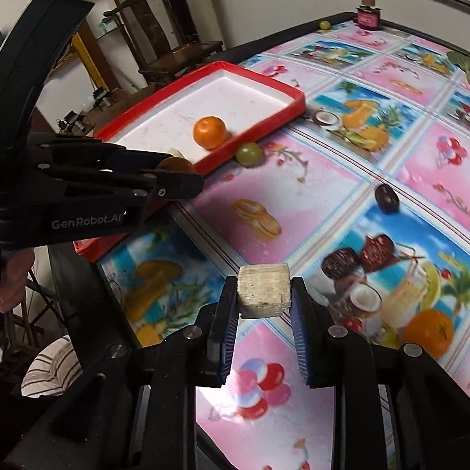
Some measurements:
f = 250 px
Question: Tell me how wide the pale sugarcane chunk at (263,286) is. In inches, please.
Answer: 0.9 in

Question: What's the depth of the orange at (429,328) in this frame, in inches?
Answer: 5.6 in

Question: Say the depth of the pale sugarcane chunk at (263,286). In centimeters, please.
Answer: 11.1 cm

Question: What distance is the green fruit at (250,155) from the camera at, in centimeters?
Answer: 24.0 cm

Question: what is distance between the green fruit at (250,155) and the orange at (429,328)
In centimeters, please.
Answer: 21.9 cm

